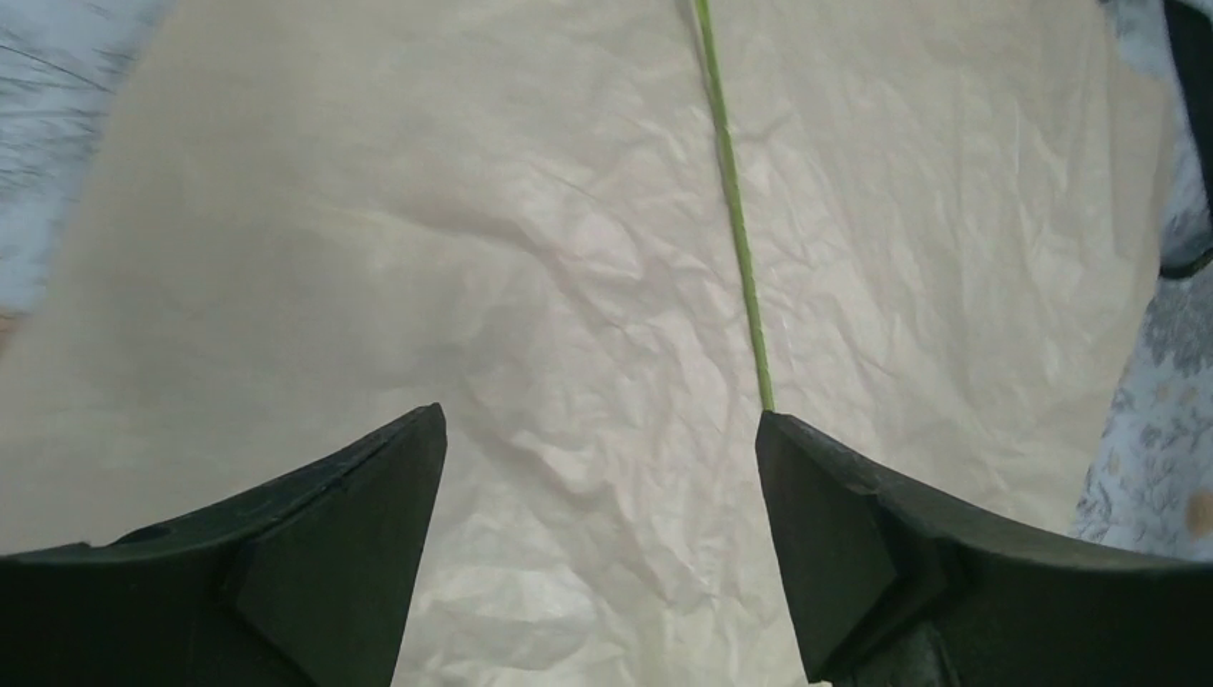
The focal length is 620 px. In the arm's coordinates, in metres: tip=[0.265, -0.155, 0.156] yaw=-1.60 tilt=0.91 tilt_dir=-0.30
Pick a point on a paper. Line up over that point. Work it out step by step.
Paper: at (402, 222)
Going straight down, the gripper lands at: (506, 387)
Error right in the picture ≈ -0.044 m
Error up in the picture ≈ 0.072 m
Picture right, in the arm's axes = (cos(yaw), sin(yaw)) = (cos(-1.60), sin(-1.60)) = (-0.029, -1.000)
Picture up, in the arm's axes = (-sin(yaw), cos(yaw)) = (1.000, -0.029)
Move = error right × picture right + error up × picture up = -0.044 × (-0.029, -1.000) + 0.072 × (1.000, -0.029) = (0.073, 0.042) m
Goal = tip + move = (0.265, -0.155) + (0.073, 0.042) = (0.338, -0.113) m
Distance to move = √(0.073² + 0.042²) = 0.084 m
Lined up already (within 0.02 m)? 0.084 ≥ 0.02, so no
